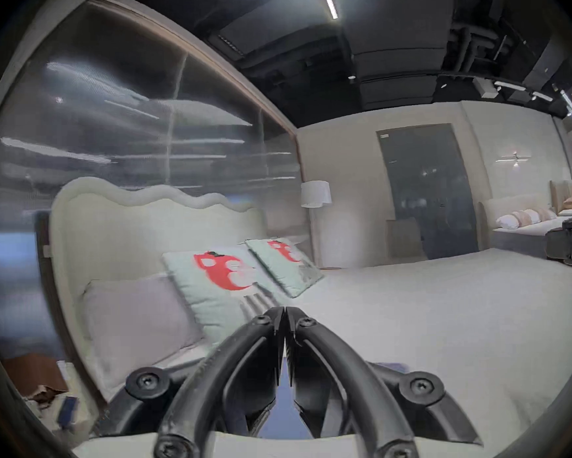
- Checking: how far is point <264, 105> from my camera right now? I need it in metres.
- 2.19 m
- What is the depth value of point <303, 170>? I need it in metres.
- 3.15 m
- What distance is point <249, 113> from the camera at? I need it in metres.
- 1.88 m
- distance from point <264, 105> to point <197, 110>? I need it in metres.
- 1.34 m
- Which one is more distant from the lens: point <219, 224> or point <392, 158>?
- Point <392, 158>
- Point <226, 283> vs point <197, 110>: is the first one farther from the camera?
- No
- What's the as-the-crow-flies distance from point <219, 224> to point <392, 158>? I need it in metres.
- 2.74 m
